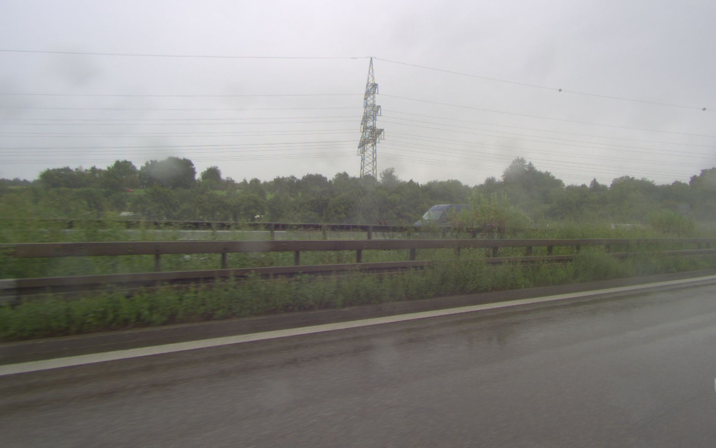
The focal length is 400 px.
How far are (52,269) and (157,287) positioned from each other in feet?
5.62

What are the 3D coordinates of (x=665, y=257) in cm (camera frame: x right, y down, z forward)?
(1046, 111, 1367)

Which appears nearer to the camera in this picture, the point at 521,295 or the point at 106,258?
the point at 106,258

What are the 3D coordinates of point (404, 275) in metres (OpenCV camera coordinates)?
(0.89, 0.95, 7.64)

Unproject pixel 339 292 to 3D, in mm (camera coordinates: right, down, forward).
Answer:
(-321, 1145, 6866)

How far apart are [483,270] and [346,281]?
347 cm

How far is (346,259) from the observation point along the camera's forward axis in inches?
315

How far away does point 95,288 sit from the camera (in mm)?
5160

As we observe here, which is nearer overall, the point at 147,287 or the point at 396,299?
the point at 147,287

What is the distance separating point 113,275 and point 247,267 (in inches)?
71.4

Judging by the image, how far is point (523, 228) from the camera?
12.4m

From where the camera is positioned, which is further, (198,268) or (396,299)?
(396,299)

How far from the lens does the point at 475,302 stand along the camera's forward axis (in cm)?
852

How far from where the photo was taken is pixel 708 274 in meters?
12.7

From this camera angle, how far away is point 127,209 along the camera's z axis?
20.9ft

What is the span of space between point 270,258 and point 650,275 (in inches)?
477

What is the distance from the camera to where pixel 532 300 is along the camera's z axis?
9.88 m

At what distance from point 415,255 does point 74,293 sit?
255 inches

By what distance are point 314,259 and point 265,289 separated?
1.85 metres

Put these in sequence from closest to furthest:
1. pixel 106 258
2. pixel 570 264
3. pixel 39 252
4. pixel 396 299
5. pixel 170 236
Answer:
pixel 39 252 < pixel 106 258 < pixel 170 236 < pixel 396 299 < pixel 570 264

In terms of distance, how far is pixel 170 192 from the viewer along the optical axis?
78.3 meters

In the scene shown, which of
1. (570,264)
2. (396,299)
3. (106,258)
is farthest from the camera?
(570,264)

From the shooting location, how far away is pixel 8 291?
4.77 m
